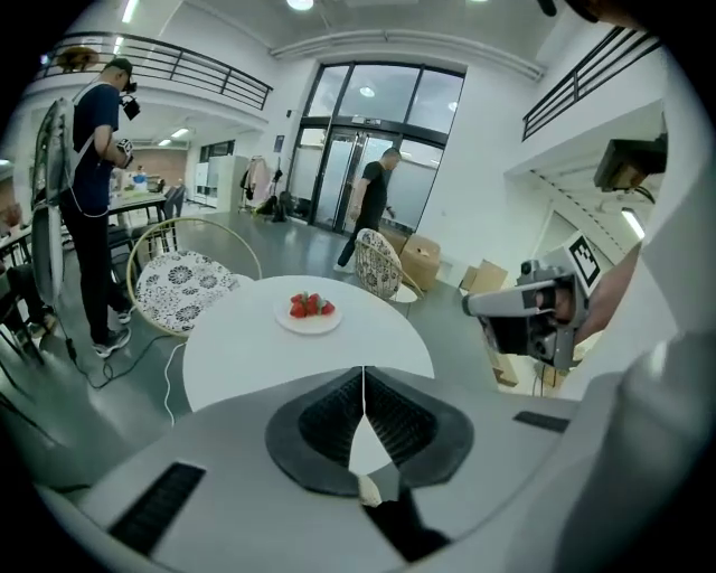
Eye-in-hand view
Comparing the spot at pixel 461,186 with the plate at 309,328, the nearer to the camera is the plate at 309,328.
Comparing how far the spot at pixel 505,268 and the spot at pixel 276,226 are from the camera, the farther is the spot at pixel 276,226.
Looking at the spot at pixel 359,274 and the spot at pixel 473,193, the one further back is the spot at pixel 473,193.
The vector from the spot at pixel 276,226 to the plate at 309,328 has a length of 3.91 m.
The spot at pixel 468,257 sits 2.98 m from the camera.
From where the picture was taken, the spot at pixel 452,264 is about 3.05 m away.
